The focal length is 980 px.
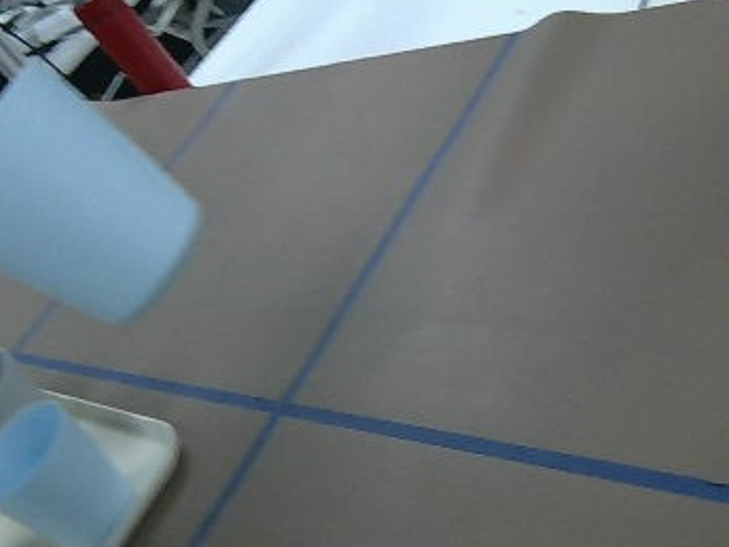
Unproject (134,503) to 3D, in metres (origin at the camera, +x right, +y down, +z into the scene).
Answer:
(-0.154, 0.154, 0.664)

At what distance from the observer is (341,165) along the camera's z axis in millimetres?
849

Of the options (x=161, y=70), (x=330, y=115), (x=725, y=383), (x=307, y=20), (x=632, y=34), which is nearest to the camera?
(x=725, y=383)

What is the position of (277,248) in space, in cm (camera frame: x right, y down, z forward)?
(-7.2, -2.1, 81.1)

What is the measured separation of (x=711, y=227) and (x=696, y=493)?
174 millimetres

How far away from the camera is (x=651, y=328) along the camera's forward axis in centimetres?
52.9

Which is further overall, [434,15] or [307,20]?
[307,20]

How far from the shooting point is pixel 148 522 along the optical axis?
0.655 m

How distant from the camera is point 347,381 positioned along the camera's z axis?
0.642 meters

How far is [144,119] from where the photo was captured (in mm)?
1206

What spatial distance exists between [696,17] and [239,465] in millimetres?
456

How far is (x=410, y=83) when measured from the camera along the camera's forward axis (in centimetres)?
88.6

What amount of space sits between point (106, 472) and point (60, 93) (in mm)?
305

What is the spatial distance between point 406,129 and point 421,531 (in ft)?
1.324

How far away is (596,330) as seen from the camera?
0.550 meters

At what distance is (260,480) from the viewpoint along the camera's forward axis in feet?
2.037

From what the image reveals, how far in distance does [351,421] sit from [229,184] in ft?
1.303

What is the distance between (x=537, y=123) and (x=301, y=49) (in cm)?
71.8

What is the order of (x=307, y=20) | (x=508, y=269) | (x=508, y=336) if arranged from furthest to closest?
(x=307, y=20), (x=508, y=269), (x=508, y=336)

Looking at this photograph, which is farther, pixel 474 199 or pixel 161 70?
pixel 161 70

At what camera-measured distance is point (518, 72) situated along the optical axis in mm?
791

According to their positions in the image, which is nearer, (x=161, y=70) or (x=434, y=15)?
(x=434, y=15)

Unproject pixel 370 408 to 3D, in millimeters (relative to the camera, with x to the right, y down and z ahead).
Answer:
(4, 84, 611)
